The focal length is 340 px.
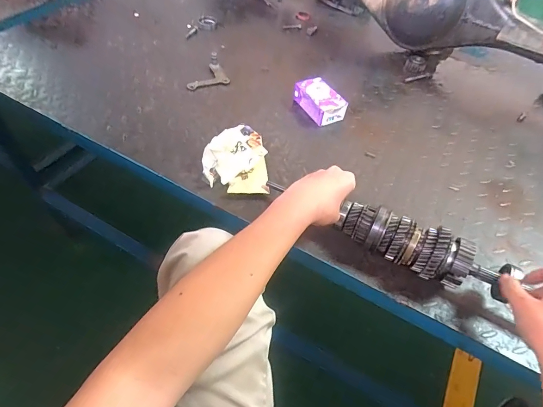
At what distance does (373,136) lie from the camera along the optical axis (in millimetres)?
689

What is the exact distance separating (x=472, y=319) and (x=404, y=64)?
0.675m

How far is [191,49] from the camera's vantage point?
2.763 feet

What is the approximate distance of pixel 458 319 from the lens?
460 mm

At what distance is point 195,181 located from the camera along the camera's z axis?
577 millimetres

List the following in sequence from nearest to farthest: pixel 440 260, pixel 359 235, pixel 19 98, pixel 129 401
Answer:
1. pixel 129 401
2. pixel 440 260
3. pixel 359 235
4. pixel 19 98

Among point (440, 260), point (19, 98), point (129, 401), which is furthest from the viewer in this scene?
point (19, 98)

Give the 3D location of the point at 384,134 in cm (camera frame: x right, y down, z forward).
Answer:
(23.3, -14.3, 69.7)

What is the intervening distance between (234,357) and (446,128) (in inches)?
25.43

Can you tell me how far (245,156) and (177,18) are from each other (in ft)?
1.938

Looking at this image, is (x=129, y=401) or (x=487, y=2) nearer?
(x=129, y=401)

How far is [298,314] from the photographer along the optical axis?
0.798m

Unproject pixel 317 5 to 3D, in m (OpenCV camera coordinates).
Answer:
(0.147, -0.638, 1.088)

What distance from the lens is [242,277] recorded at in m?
0.343

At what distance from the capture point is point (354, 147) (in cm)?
66.4

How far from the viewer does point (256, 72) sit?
812mm

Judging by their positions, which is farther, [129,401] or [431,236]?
[431,236]

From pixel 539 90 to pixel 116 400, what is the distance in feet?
3.581

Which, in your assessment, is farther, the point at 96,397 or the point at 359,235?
the point at 359,235

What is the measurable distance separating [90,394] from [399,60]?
95.6 centimetres

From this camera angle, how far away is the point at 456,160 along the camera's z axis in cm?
67.1

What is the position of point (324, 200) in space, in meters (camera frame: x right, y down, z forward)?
(0.069, -0.004, 0.433)

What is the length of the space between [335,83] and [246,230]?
0.547m
